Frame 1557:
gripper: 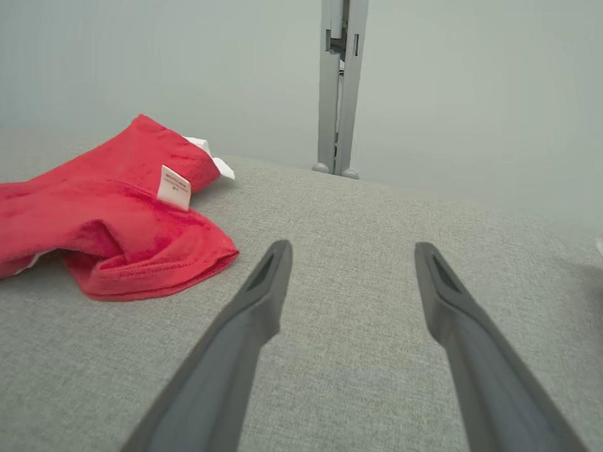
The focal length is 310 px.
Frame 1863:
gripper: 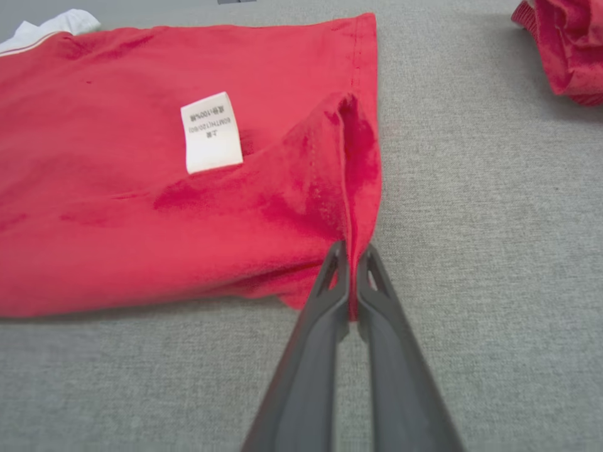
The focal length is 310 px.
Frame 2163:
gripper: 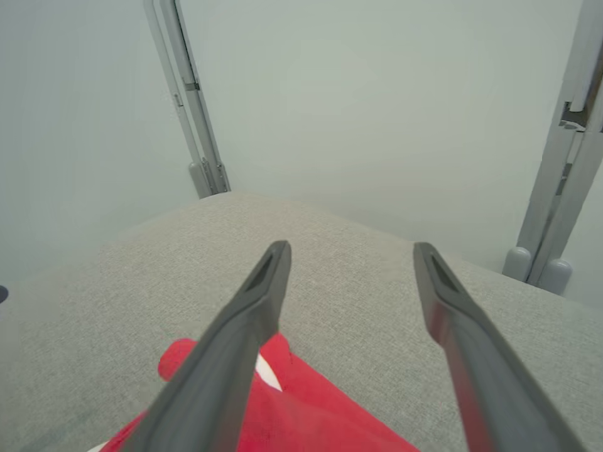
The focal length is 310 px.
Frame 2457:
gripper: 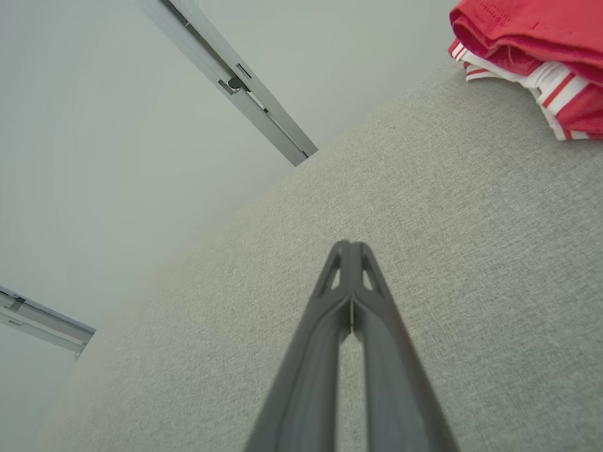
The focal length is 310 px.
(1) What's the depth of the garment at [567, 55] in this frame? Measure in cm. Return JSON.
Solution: {"result_cm": 14.3}
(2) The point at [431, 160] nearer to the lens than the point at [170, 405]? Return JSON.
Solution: {"result": true}
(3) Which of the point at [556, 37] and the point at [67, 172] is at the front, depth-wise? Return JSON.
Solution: {"result": "point at [556, 37]"}
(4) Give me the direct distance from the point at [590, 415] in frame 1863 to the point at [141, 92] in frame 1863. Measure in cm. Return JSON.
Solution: {"result_cm": 30.3}
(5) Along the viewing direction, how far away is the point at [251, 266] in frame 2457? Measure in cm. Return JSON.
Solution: {"result_cm": 33.1}
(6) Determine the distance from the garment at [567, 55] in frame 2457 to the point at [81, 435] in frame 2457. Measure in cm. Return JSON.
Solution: {"result_cm": 58.0}
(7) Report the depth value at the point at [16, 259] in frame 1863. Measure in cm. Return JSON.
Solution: {"result_cm": 16.2}
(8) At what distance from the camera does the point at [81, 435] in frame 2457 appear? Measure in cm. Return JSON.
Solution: {"result_cm": 38.8}
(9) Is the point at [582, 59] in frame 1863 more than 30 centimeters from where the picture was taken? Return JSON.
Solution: {"result": false}
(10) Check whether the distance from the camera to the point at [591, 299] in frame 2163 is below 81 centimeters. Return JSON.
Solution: {"result": true}
